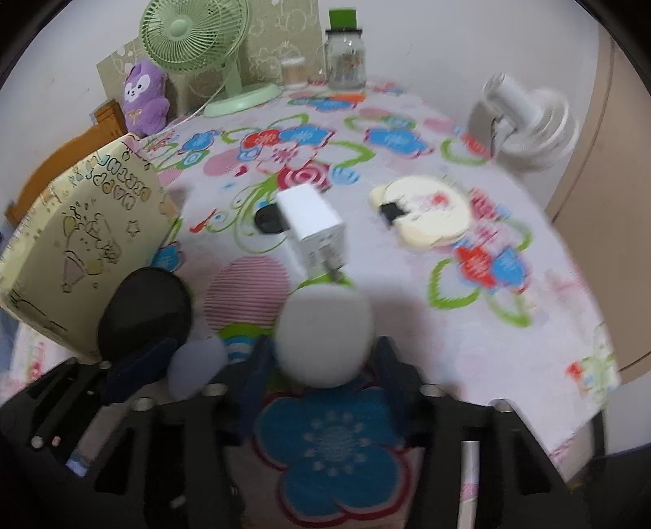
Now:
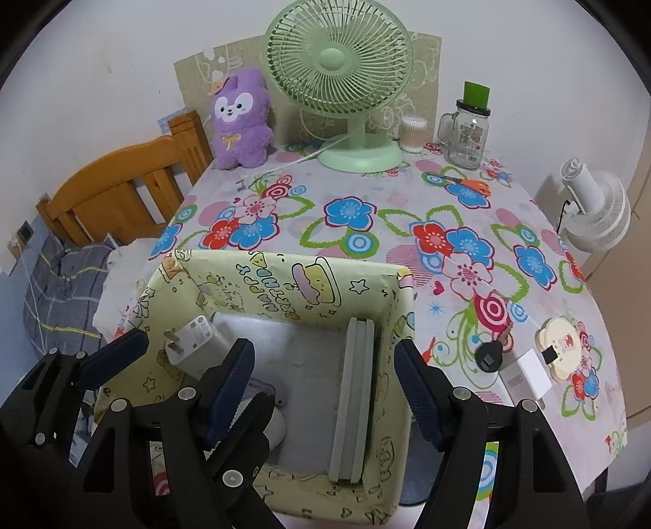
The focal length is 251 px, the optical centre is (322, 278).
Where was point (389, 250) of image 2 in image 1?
[213, 156]
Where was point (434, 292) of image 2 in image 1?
[236, 175]
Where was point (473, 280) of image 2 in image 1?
[288, 158]
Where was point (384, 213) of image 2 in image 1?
[229, 133]
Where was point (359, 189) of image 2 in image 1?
[220, 124]
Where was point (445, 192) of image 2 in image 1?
[304, 107]
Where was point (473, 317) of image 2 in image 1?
[271, 186]
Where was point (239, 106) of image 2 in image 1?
[139, 86]
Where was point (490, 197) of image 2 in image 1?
[362, 102]
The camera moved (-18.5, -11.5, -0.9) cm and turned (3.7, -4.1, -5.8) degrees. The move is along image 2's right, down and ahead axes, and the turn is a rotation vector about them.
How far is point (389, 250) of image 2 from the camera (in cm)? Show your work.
Match in image 1: (213, 156)
Lens distortion: too large to triangulate
Estimated depth ≈ 29.8 cm
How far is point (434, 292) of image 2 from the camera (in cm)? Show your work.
Match in image 1: (236, 175)
Lens distortion: too large to triangulate
Estimated depth ≈ 25.6 cm
